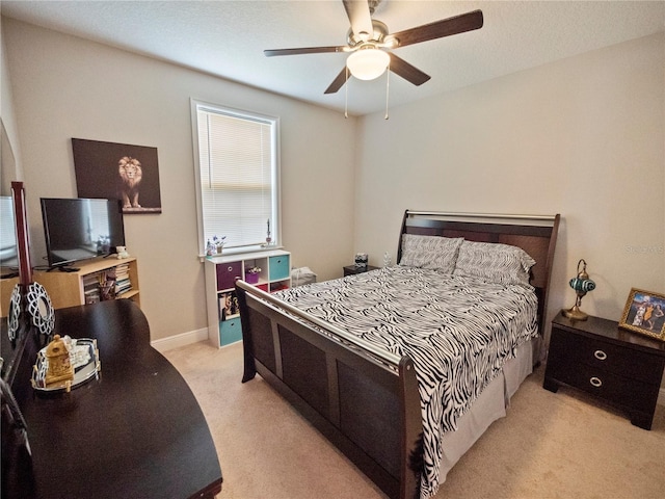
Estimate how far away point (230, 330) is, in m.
3.14
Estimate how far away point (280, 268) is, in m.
3.42
